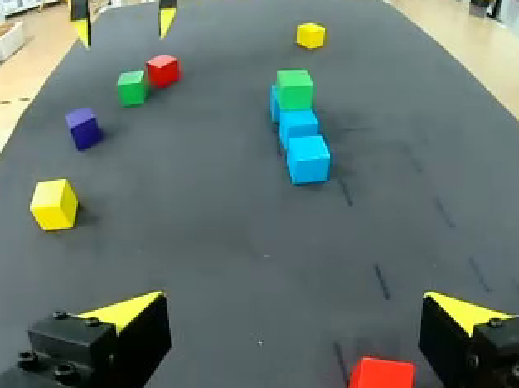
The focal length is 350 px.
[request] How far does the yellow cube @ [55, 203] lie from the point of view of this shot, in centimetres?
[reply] Approx. 22.1 centimetres
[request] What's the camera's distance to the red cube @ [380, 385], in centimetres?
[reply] Approx. 16.0 centimetres
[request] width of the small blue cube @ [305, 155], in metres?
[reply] Approx. 0.036 metres
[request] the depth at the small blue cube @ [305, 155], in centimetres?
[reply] Approx. 29.1 centimetres
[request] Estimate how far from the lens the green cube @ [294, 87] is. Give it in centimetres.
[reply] Approx. 31.6 centimetres
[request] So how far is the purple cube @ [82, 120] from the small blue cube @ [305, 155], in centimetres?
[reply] Approx. 22.9 centimetres
